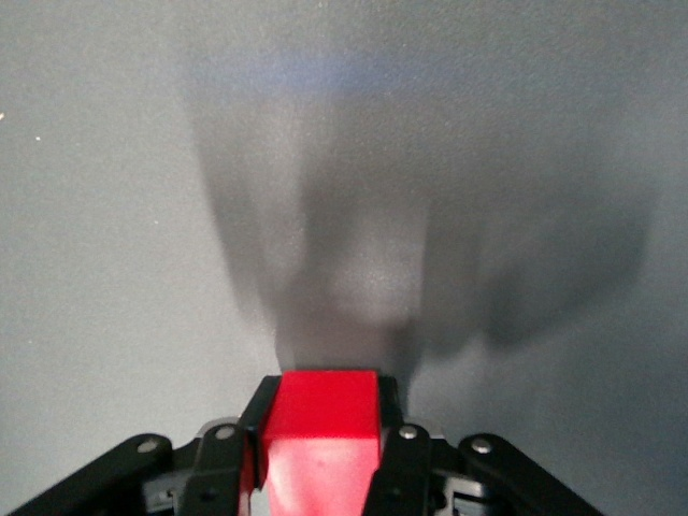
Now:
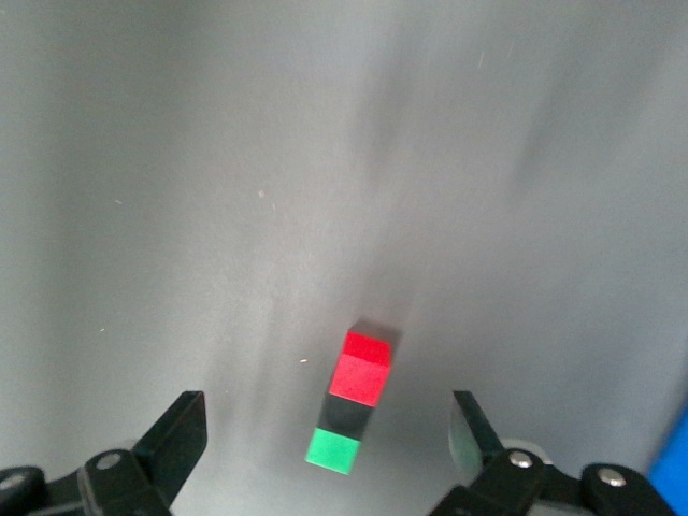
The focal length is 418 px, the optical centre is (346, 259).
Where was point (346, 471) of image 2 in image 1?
out of view
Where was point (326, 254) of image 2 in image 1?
[190, 213]
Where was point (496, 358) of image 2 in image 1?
[624, 344]
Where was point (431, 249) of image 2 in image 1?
[411, 135]
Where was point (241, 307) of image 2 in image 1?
[94, 354]
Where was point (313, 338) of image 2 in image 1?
[238, 380]
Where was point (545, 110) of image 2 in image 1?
out of view
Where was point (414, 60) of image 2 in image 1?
out of view
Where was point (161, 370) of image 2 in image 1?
[34, 474]
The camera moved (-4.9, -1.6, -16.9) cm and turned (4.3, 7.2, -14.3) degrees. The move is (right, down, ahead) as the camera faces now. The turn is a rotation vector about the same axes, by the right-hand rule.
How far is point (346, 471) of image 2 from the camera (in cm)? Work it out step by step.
Same point in image 1: out of view, so can't triangulate
Depth by eye ≈ 34.8 cm
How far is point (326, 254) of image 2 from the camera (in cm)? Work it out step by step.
Same point in image 1: (190, 213)
Lens distortion: small
Without the rotation = (190, 213) rotated by (-4.3, -7.2, 14.3) degrees = (143, 197)
Parallax in x = 143 - 326 = -183 px
Pixels from centre = 143 - 346 = -203 px
Depth = (focal length · move right - pixels from centre · move ahead) / parallax = (418 · (-4.9) - (-203) · (-16.9)) / (-183) = (-2048.2 - 3430.7) / (-183) = -5478.9 / (-183) = 29.9 cm
